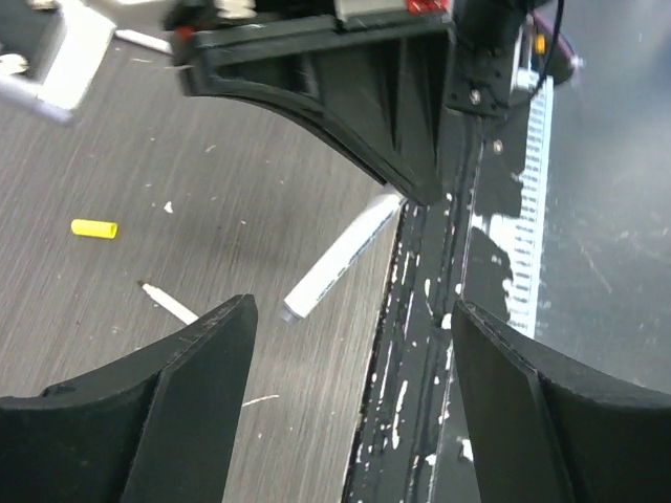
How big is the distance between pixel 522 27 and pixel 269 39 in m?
0.421

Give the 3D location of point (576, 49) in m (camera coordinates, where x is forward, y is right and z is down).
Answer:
(0.470, 0.258, -0.216)

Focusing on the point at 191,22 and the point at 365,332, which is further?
the point at 365,332

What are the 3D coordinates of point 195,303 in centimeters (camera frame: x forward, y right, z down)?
(35.9, -10.9, 4.1)

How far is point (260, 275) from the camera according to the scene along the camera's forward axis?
0.370 m

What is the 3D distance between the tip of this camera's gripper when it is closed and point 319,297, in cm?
5.9

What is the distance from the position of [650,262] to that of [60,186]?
51.9 centimetres

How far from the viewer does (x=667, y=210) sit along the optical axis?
41.8cm

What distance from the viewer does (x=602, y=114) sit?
44.6cm

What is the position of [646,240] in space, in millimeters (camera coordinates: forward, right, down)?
(407, 291, -10)

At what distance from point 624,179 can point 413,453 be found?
1.072 ft

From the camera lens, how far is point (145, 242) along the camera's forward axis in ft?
1.216

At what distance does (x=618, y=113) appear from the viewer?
0.449 metres

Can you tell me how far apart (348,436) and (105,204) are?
0.879 ft

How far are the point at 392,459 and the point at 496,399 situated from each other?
268 millimetres

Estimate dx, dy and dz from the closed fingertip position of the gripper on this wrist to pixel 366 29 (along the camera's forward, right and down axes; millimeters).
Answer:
(9, 6, -96)

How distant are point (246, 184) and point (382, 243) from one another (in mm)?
126

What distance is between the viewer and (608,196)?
0.418 m

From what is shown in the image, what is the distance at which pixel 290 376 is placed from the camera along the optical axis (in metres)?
0.348

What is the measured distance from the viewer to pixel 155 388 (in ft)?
0.257

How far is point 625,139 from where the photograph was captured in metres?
0.440

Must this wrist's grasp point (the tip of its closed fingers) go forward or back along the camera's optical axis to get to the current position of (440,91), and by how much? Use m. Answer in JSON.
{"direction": "forward", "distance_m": 0.041}

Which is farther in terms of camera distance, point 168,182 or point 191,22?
point 168,182

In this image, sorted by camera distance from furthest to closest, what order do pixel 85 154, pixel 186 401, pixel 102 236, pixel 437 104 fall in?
pixel 85 154 → pixel 102 236 → pixel 437 104 → pixel 186 401

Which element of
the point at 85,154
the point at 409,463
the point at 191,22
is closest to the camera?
the point at 191,22

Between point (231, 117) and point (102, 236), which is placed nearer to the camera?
point (102, 236)

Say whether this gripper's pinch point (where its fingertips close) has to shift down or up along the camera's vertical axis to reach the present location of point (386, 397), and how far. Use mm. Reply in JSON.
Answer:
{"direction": "down", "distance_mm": 94}
